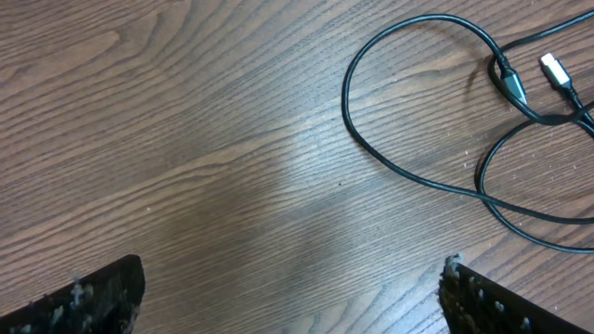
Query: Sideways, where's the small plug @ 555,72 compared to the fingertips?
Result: Right by 217 mm
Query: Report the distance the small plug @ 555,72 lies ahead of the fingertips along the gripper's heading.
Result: About 190 mm
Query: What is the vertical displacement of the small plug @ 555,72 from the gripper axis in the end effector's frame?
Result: Up by 34 mm
